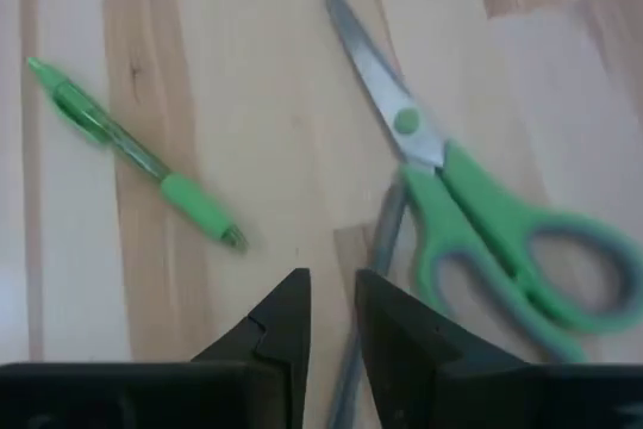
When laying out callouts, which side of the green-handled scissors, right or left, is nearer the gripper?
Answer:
left
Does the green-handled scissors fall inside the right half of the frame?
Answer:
yes
